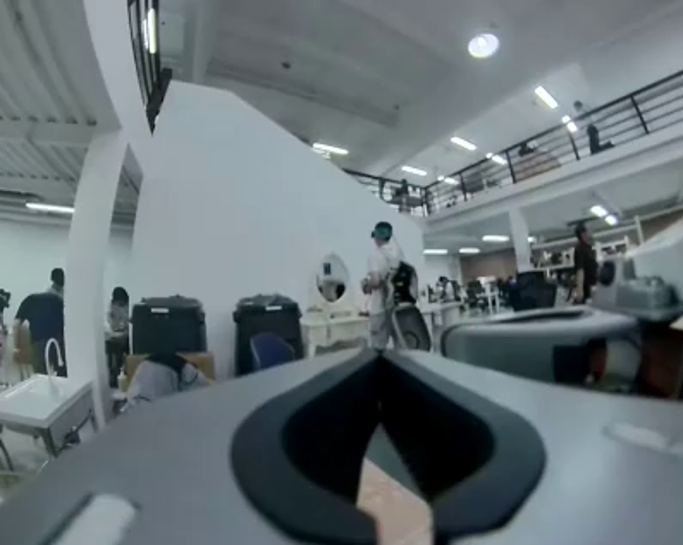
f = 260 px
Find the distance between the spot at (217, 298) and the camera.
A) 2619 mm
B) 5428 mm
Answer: A) 2619 mm
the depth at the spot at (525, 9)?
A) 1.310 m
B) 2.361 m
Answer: B) 2.361 m
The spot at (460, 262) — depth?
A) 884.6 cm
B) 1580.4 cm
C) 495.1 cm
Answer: A) 884.6 cm
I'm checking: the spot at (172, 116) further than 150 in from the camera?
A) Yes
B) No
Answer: B) No
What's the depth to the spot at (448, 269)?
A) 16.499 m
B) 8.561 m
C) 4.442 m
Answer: B) 8.561 m
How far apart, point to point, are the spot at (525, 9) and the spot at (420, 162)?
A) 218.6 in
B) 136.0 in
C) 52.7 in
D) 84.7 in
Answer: A) 218.6 in
